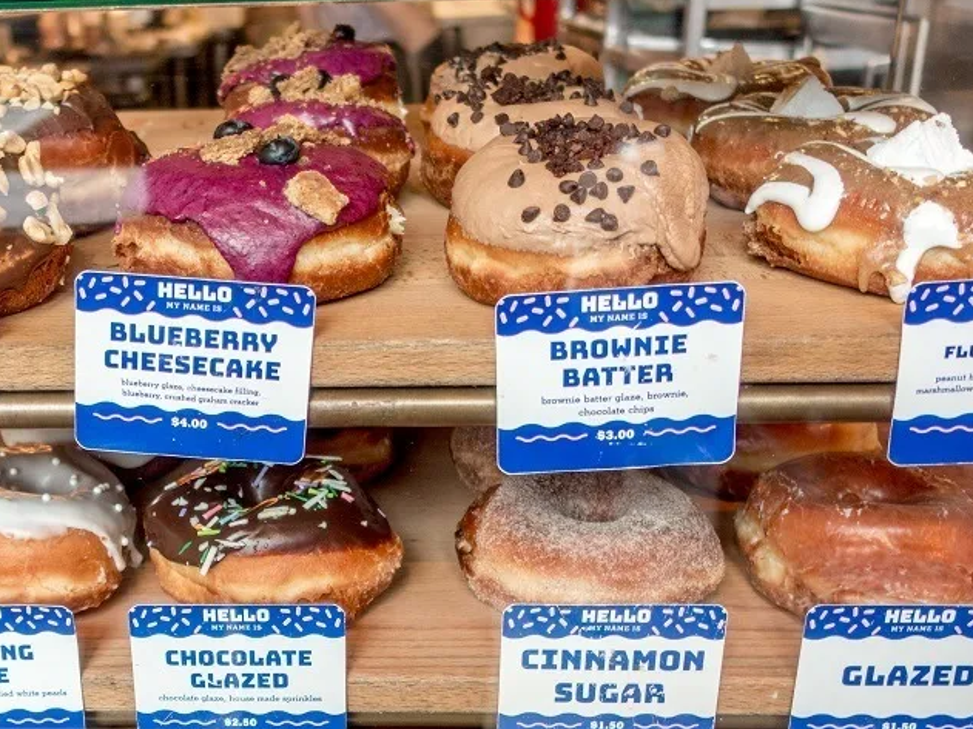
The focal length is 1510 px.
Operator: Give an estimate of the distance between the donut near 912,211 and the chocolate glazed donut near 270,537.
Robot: 0.239 m or so.
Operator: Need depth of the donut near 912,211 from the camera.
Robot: Roughly 0.489 m from the viewpoint.
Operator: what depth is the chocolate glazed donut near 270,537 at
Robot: The chocolate glazed donut near 270,537 sits about 0.541 m away.
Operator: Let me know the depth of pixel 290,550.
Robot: Estimated at 0.540 m.
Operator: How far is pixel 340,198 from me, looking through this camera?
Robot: It's about 0.498 m away.
